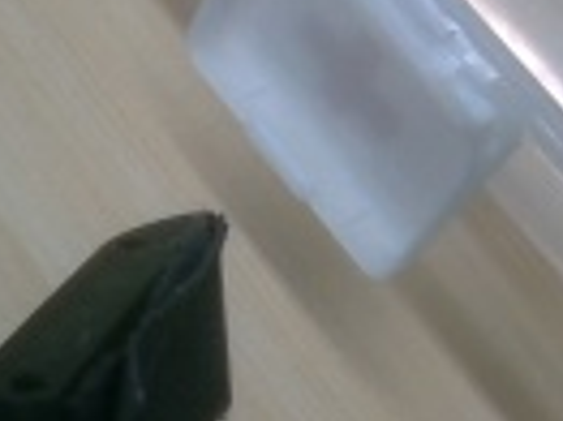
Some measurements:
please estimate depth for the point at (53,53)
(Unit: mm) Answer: 273 mm
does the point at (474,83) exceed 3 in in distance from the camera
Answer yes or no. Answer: Yes
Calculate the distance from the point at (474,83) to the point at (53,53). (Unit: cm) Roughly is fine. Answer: 16 cm
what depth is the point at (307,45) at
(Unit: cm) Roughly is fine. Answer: 20 cm
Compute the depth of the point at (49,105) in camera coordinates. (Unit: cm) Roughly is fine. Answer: 27 cm
